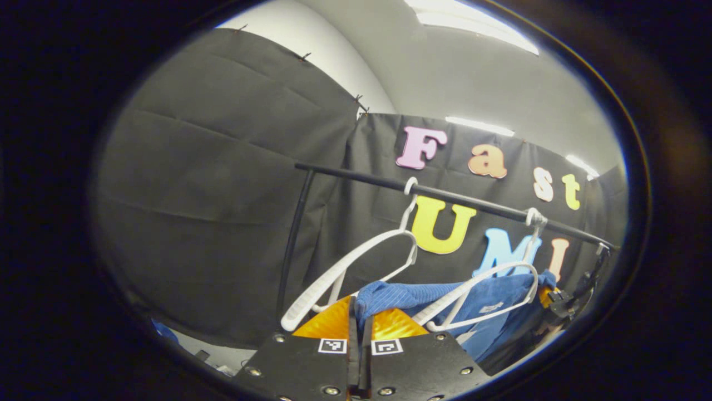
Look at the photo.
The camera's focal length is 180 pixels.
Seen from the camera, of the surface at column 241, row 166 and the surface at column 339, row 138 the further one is the surface at column 339, row 138.
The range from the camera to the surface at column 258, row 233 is 73.8 cm.
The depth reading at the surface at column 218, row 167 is 54.4 cm.
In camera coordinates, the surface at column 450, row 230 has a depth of 84.4 cm.
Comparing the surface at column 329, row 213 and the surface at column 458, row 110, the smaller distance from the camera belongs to the surface at column 329, row 213.
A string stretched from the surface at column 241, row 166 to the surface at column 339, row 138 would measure 69.9 cm.
